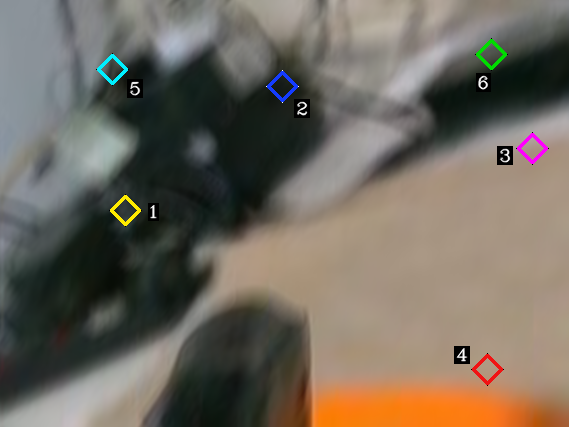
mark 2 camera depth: 62 cm
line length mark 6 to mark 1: 25 cm
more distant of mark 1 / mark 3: Mark 1
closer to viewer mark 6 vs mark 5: Mark 6
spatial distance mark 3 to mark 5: 40 cm
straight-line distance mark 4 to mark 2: 40 cm
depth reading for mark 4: 25 cm
